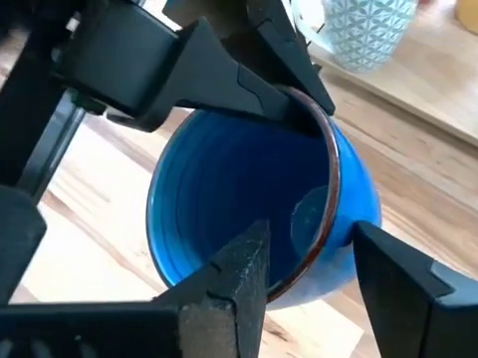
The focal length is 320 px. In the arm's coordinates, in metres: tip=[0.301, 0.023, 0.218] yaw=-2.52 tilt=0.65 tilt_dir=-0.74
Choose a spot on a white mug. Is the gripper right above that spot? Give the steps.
White mug: at (365, 23)
Where the gripper would land: (316, 234)
Error right in the picture ≈ 0.037 m
Error up in the picture ≈ 0.180 m
Picture right, in the arm's axes = (cos(yaw), sin(yaw)) = (cos(-2.52), sin(-2.52)) = (-0.813, -0.582)
Picture up, in the arm's axes = (-sin(yaw), cos(yaw)) = (0.582, -0.813)
Move = error right * picture right + error up * picture up = 0.037 * (-0.813, -0.582) + 0.180 * (0.582, -0.813) = (0.075, -0.168) m
Goal = tip + move = (0.301, 0.023) + (0.075, -0.168) = (0.376, -0.145) m
Length of the move = sqrt(0.075^2 + (-0.168)^2) = 0.184 m
Lined up (within 0.02 m)? 0.184 >= 0.02, so no
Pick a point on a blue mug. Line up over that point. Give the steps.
Blue mug: at (246, 172)
Where the gripper would land: (316, 234)
Error right in the picture ≈ -0.038 m
Error up in the picture ≈ 0.037 m
Picture right, in the arm's axes = (cos(yaw), sin(yaw)) = (cos(-2.52), sin(-2.52)) = (-0.813, -0.582)
Picture up, in the arm's axes = (-sin(yaw), cos(yaw)) = (0.582, -0.813)
Move = error right * picture right + error up * picture up = -0.038 * (-0.813, -0.582) + 0.037 * (0.582, -0.813) = (0.052, -0.008) m
Goal = tip + move = (0.301, 0.023) + (0.052, -0.008) = (0.353, 0.015) m
Length of the move = sqrt(0.052^2 + (-0.008)^2) = 0.053 m
Lined up already (within 0.02 m)? 0.053 >= 0.02, so no
